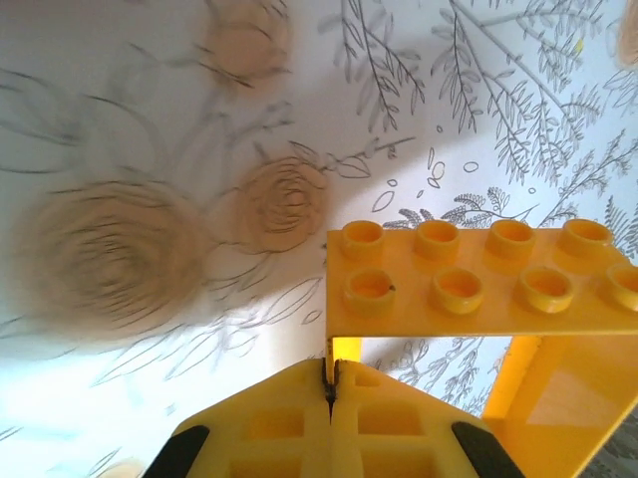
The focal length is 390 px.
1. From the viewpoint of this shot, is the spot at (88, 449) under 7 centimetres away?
No.
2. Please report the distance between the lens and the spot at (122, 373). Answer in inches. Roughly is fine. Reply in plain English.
The depth of the spot at (122, 373) is 4 inches.
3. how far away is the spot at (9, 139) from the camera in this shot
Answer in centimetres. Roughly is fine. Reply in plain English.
The distance from the camera to the spot at (9, 139) is 7 centimetres.
